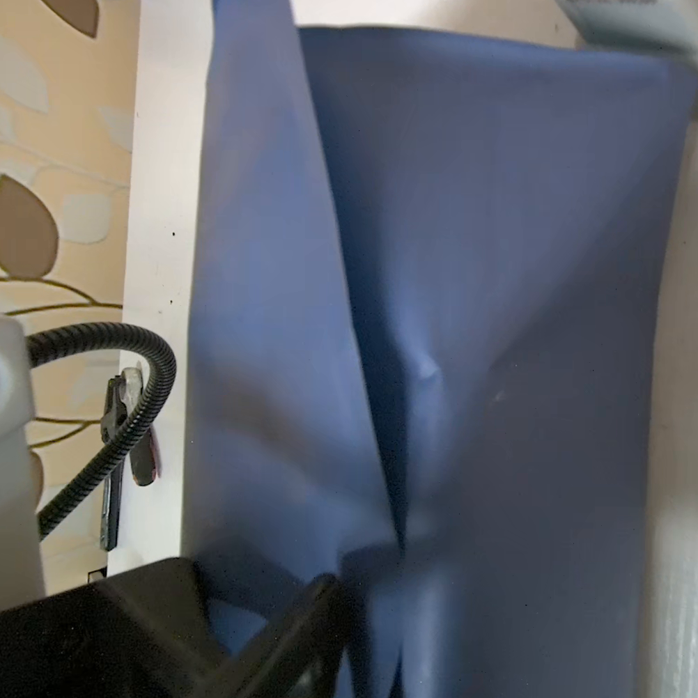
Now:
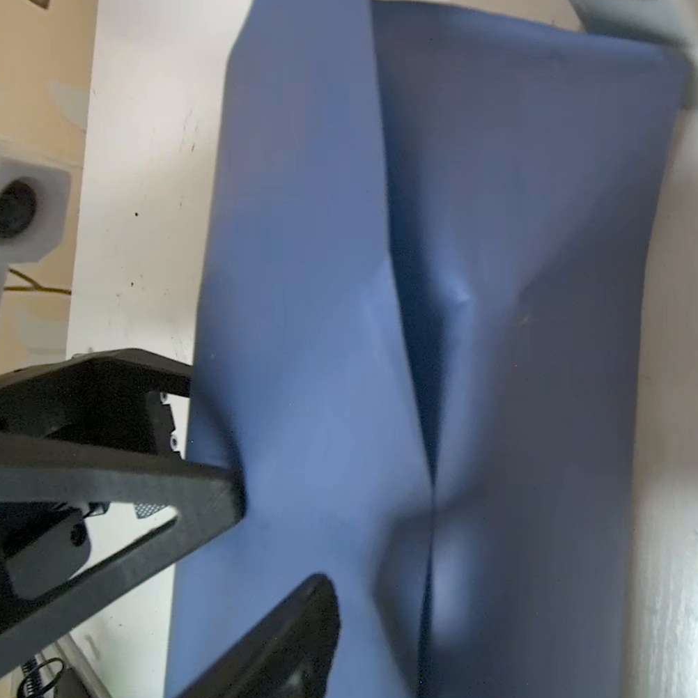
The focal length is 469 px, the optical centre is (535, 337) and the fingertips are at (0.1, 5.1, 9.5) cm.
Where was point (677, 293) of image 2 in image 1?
[695, 331]
